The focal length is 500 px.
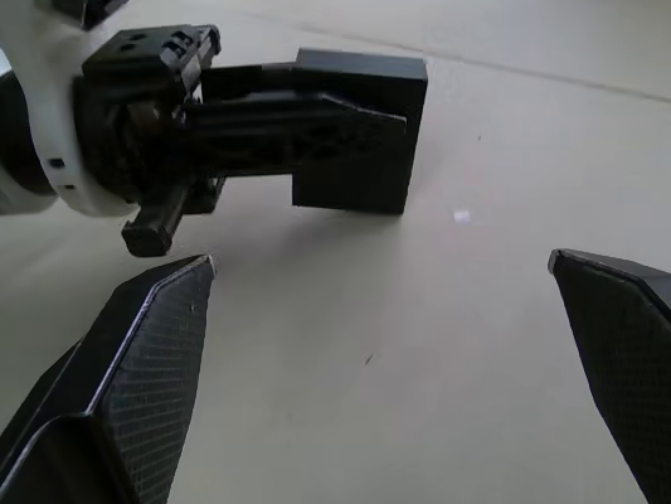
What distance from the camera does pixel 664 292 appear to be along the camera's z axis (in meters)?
0.072

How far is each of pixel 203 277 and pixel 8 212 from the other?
0.434ft

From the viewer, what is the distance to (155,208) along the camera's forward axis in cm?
16.3

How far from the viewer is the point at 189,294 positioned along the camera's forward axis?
0.286 feet

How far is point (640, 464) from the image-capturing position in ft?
0.244

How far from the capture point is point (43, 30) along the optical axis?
142 mm

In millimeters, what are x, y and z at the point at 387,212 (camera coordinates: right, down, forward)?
(23, -17, 219)

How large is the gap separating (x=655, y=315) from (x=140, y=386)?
0.073 meters

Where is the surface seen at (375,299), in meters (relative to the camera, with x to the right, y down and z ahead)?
(0.016, 0.018, 0.194)

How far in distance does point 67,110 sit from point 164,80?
0.033m

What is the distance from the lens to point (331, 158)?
17.9 cm

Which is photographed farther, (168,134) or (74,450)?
(168,134)

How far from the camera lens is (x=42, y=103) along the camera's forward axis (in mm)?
152

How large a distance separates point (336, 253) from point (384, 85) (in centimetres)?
7.2

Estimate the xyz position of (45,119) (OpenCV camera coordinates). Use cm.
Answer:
(-9.1, -4.2, 15.4)

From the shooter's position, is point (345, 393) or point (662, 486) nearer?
point (662, 486)

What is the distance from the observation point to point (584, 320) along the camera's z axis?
9.2 centimetres

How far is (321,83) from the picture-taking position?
6.95 inches

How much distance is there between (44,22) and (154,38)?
3.3 centimetres

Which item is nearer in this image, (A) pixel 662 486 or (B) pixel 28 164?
(A) pixel 662 486

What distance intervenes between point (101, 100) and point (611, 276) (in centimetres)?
15.2
